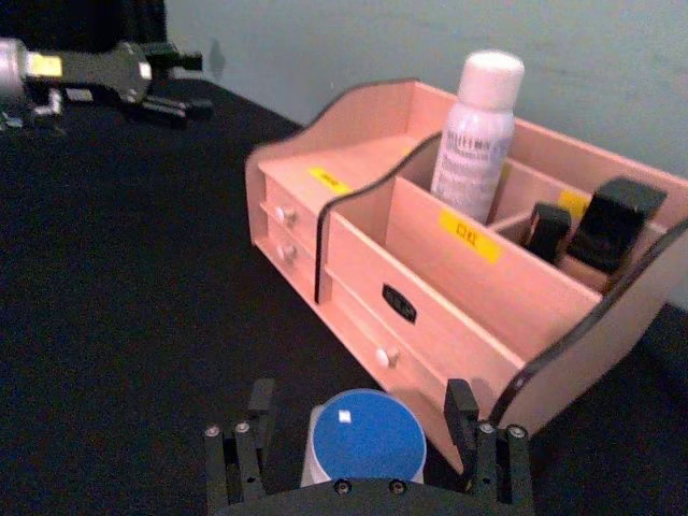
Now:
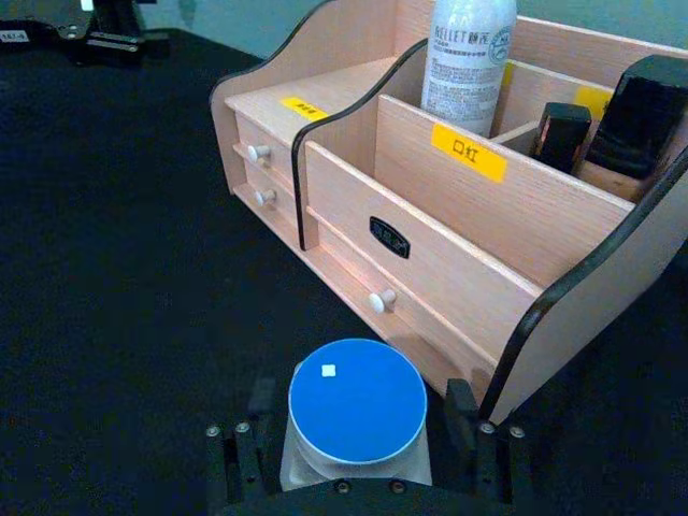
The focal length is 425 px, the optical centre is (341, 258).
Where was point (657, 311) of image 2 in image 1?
[626, 384]
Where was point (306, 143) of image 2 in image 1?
[331, 214]
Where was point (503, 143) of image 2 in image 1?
[498, 230]
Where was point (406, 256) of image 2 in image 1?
[413, 321]
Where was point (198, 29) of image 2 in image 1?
[224, 82]
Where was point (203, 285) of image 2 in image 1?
[225, 328]
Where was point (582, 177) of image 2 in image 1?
[562, 267]
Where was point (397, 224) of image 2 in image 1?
[407, 293]
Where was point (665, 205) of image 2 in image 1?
[627, 299]
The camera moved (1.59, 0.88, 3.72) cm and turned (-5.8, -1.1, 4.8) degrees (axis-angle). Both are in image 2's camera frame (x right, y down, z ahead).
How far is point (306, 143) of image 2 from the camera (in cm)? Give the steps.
Same point in image 1: (331, 214)
Lens distortion: small
Without the rotation = (331, 214) rotated by (5.8, 1.1, -4.8) degrees = (334, 171)
Disparity in x = 334 - 306 = 28 px
Pixels from centre = 334 - 341 = -7 px
Depth = (focal length * move right - pixels from centre * move ahead) / disparity = (425 * 1.59 - (-7) * 3.72) / 28 = (675.75 - (-26.04)) / 28 = 701.79 / 28 = 25.1 cm
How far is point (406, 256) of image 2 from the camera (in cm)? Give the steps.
Same point in image 1: (413, 321)
Lens distortion: small
Without the rotation = (413, 321) rotated by (5.8, 1.1, -4.8) degrees = (424, 271)
Disparity in x = 424 - 406 = 18 px
Pixels from centre = 424 - 341 = 83 px
Depth = (focal length * move right - pixels from centre * move ahead) / disparity = (425 * 1.59 - 83 * 3.72) / 18 = (675.75 - 308.76) / 18 = 366.99 / 18 = 20.4 cm
